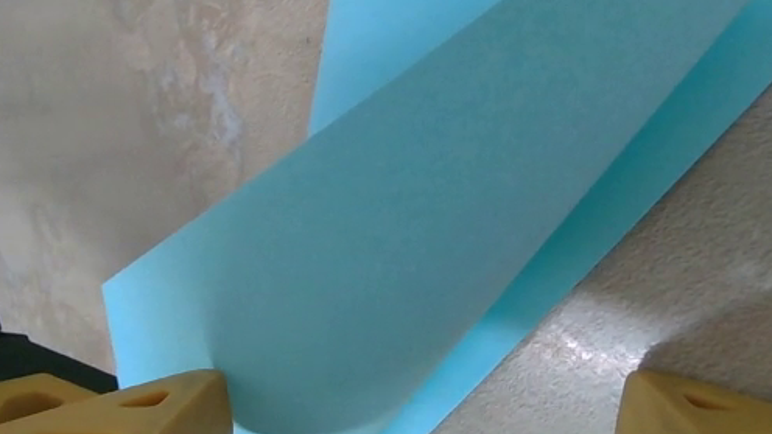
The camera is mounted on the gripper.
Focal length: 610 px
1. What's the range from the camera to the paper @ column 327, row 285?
8.3 centimeters
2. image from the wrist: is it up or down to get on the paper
Up
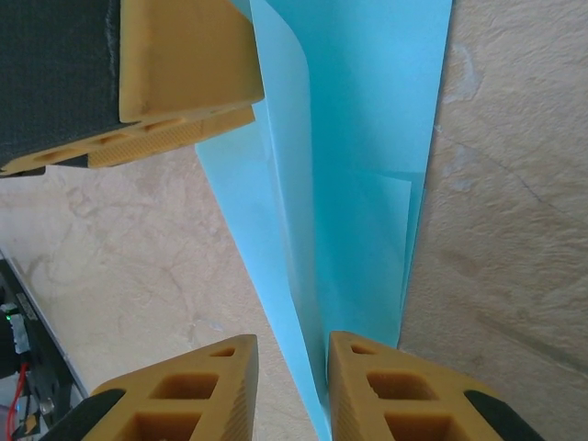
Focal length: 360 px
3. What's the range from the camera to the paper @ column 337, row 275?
11.3 centimeters
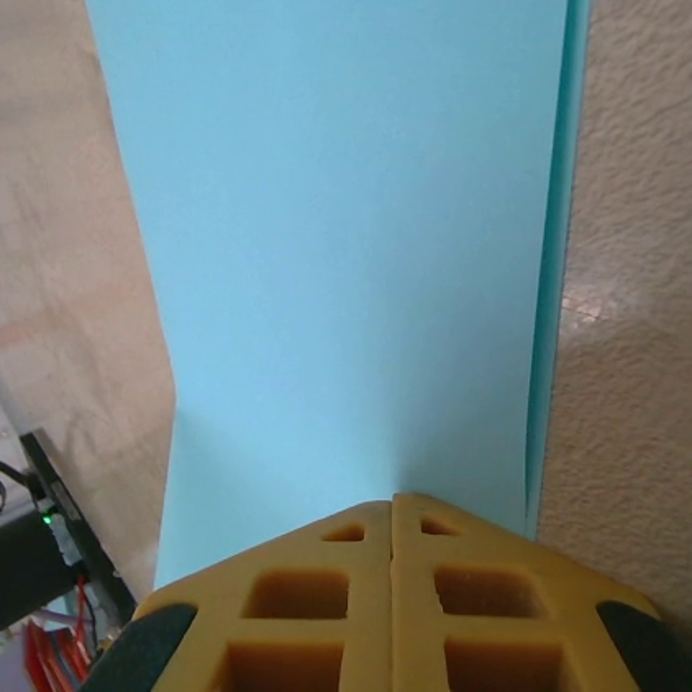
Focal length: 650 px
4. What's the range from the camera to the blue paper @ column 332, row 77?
7.1 centimeters
